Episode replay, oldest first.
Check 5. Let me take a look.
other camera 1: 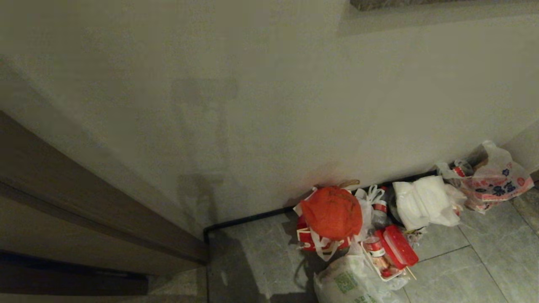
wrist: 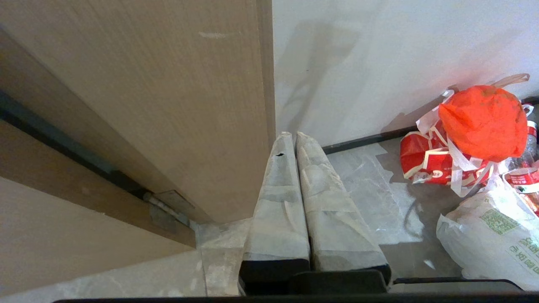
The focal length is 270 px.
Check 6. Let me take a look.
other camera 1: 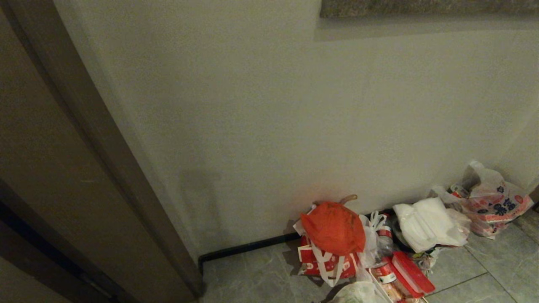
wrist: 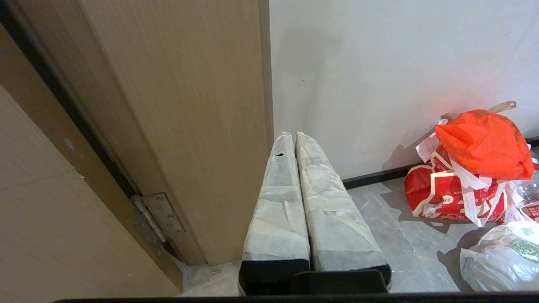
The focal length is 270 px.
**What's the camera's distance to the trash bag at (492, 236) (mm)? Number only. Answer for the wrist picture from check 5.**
678

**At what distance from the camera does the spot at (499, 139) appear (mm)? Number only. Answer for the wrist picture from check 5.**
631

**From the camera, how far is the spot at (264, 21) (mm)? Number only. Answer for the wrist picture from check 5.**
234

